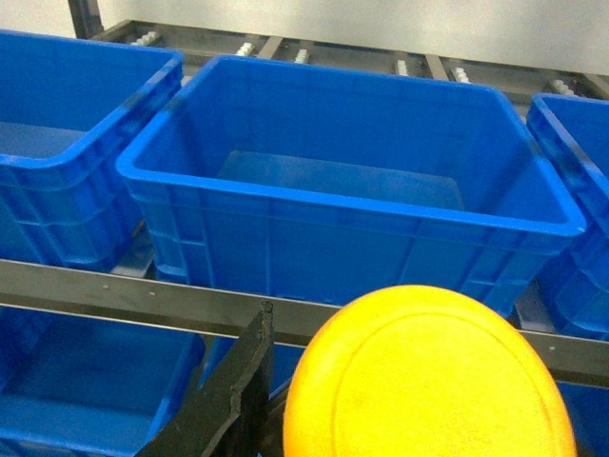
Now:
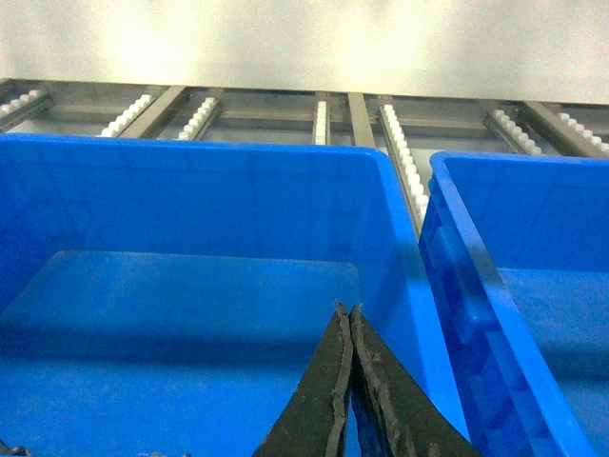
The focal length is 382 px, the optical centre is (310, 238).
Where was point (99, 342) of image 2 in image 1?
hidden
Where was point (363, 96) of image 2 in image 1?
[439, 58]
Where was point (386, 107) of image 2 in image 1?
[458, 69]
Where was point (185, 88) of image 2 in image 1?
[282, 38]
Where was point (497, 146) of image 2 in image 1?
hidden
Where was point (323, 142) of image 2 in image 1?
hidden
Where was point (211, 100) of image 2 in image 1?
[305, 51]
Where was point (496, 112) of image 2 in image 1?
[556, 82]
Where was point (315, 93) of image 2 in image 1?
[394, 53]
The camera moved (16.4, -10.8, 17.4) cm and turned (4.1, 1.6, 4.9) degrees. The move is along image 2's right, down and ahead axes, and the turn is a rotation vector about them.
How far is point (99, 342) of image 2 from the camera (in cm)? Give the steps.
Same point in image 1: hidden, so can't triangulate
Depth by eye ≈ 40.2 cm
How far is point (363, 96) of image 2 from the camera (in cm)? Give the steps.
Same point in image 1: (439, 58)
Lens distortion: small
Corrected for the turn = (439, 58) rotated by (-4.1, -1.6, -4.9) degrees = (409, 82)
Shift in x = 409 - 363 = 46 px
Pixels from centre = 409 - 310 = 99 px
Depth = (focal length · move right - pixels from centre · move ahead) / shift = (382 · 16.4 - 99 · 17.4) / 46 = (6264.8 - 1722.6) / 46 = 4542.2 / 46 = 98.7 cm
